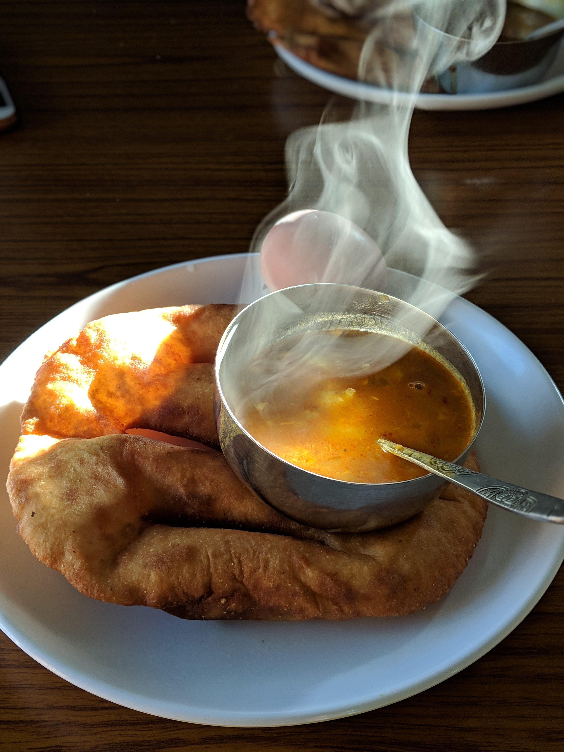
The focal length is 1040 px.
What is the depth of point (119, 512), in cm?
36.6
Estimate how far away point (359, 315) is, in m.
0.425
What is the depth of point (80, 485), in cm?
36.4
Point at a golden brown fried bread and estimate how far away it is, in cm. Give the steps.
Pixel: (219, 536)
Edge pixels: (12, 502), (459, 574)
Apparent size = sqrt((459 - 12)^2 + (574 - 502)^2) = 453 px
Actual size ≈ 15.7 cm
Distance from the camera = focal length * actual size / apparent size = 1040 * 15.7 / 453 = 36.0 cm
